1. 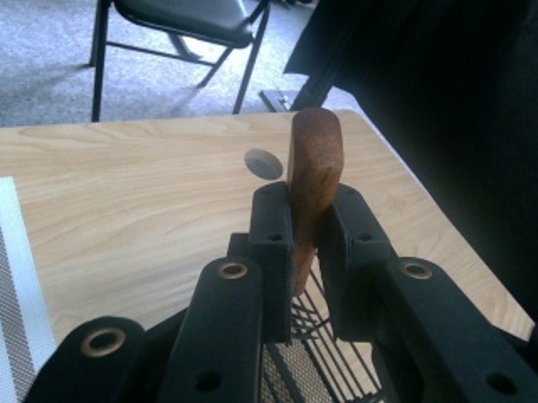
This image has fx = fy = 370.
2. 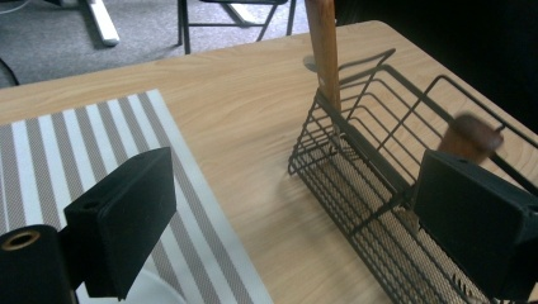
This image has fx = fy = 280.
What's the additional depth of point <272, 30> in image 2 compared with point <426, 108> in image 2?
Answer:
approx. 114.8cm
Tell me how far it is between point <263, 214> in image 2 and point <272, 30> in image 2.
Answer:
approx. 150.7cm
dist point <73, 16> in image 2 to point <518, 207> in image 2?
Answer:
approx. 181.6cm
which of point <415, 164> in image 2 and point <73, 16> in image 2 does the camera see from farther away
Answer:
point <73, 16> in image 2
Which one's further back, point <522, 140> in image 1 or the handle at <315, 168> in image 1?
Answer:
point <522, 140> in image 1
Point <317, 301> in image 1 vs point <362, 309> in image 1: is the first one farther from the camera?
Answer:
yes
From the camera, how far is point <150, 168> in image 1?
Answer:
approx. 36.2cm
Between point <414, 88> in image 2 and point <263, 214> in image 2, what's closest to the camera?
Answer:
point <414, 88> in image 2
